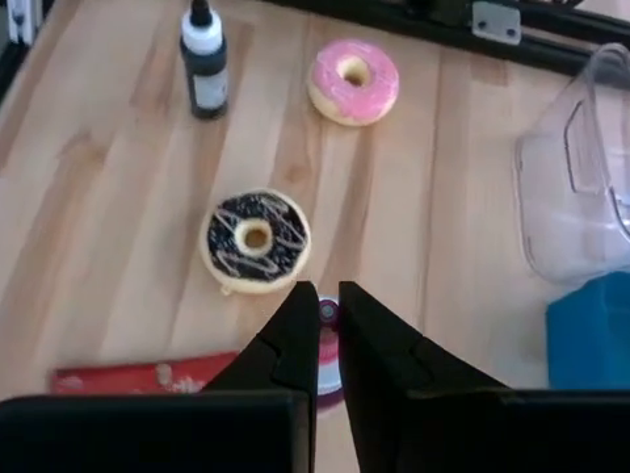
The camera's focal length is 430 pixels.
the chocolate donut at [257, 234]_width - 7.8 centimeters
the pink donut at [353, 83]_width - 7.6 centimeters
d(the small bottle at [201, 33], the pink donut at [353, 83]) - 15.1 centimeters
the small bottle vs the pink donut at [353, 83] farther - The pink donut
